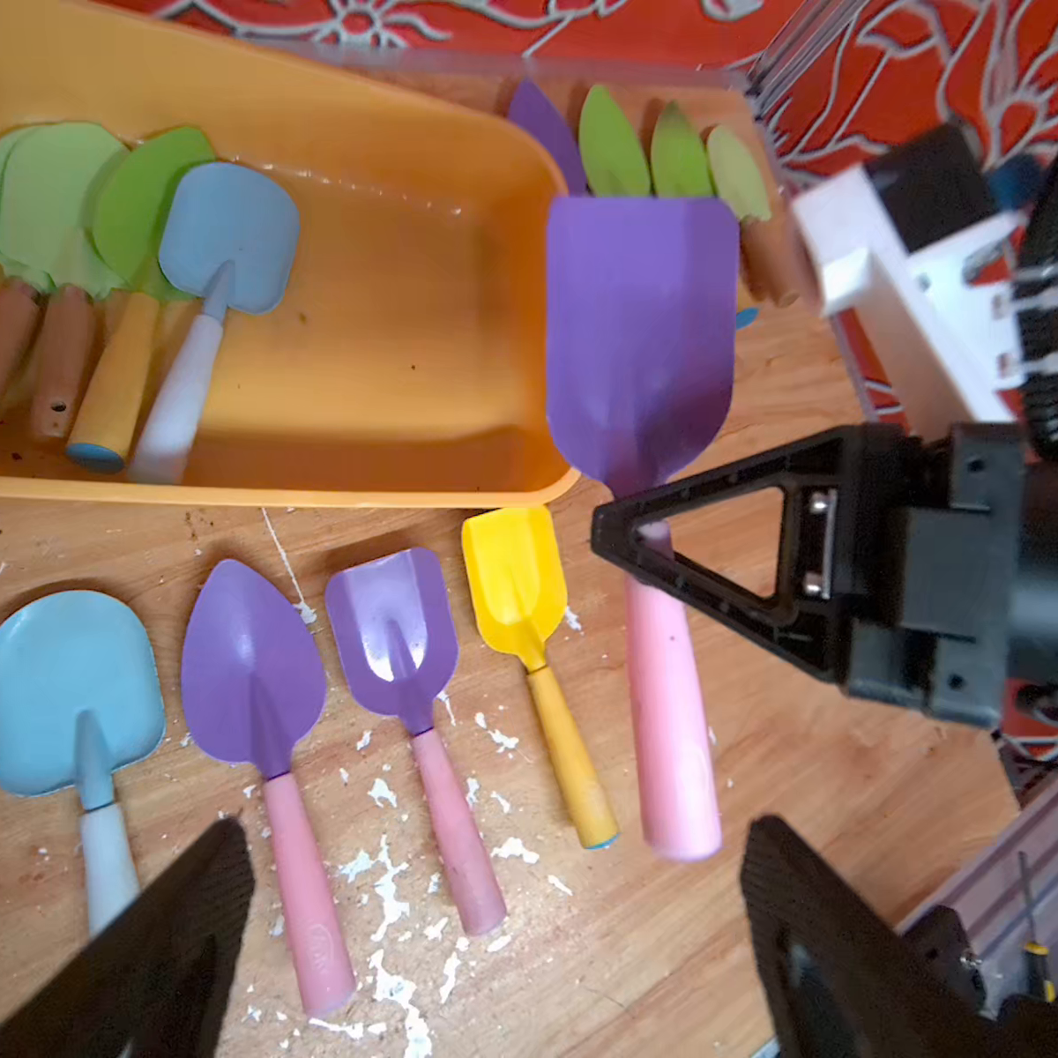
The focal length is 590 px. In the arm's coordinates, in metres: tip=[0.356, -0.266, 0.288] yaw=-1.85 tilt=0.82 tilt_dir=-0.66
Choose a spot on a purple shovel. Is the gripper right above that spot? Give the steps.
Purple shovel: at (256, 685)
Where the gripper would land: (314, 735)
Error right in the picture: about -0.034 m
Error up in the picture: about 0.026 m
Picture right, in the arm's axes = (cos(yaw), sin(yaw)) = (cos(-1.85), sin(-1.85)) = (-0.276, -0.961)
Picture up, in the arm's axes = (-sin(yaw), cos(yaw)) = (0.961, -0.276)
Move = error right * picture right + error up * picture up = -0.034 * (-0.276, -0.961) + 0.026 * (0.961, -0.276) = (0.034, 0.025) m
New position = tip + move = (0.356, -0.266) + (0.034, 0.025) = (0.390, -0.241) m
Distance to move = sqrt(0.034^2 + 0.025^2) = 0.042 m
Lined up (within 0.02 m)? 0.042 >= 0.02, so no
